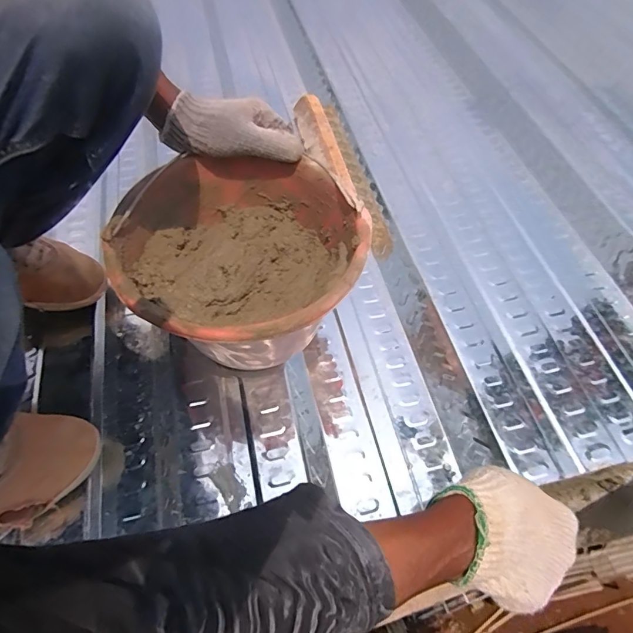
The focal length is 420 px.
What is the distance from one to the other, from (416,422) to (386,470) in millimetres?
68

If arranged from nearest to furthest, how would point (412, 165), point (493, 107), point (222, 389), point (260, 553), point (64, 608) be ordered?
point (64, 608) < point (260, 553) < point (222, 389) < point (412, 165) < point (493, 107)

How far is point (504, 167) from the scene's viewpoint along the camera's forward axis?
78.9 cm

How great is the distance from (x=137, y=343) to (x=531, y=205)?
0.675 metres

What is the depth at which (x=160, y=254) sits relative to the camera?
0.436 m

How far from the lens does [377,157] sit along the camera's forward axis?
2.360 feet

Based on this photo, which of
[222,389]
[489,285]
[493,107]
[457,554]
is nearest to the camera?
[457,554]

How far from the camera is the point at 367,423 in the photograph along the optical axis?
1.692 ft

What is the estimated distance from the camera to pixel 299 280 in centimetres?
44.5

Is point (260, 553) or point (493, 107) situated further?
point (493, 107)

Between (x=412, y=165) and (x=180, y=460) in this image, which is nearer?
(x=180, y=460)

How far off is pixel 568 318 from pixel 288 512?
0.509m

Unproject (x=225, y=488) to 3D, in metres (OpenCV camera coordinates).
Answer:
(-0.091, 0.173, 0.426)

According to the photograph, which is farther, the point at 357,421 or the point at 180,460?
the point at 357,421

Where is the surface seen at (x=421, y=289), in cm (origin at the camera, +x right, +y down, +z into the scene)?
(14.4, -3.6, 57.6)

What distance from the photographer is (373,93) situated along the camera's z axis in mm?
842

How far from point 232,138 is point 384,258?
0.302 m

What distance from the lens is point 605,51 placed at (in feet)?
3.093

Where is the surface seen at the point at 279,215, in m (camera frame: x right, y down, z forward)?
(-0.045, -0.123, 0.515)

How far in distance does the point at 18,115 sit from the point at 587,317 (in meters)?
0.679

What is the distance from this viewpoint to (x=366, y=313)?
596 mm

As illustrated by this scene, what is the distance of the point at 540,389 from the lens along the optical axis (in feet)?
1.618

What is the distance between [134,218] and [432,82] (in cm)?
84.7
